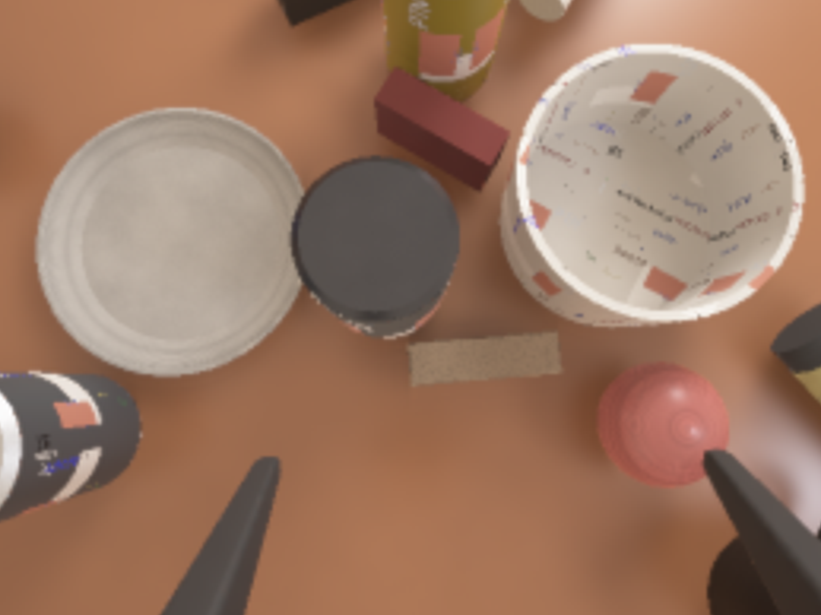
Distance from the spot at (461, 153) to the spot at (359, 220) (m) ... 0.100
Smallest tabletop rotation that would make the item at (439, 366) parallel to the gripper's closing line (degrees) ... 4
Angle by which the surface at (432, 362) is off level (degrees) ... 0
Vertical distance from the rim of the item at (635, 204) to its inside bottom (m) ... 0.077
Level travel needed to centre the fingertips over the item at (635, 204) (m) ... 0.153
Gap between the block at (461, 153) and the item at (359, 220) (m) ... 0.038
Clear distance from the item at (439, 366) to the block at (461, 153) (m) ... 0.091
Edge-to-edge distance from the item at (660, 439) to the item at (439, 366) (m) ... 0.026
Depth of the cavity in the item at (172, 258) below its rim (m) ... 0.010
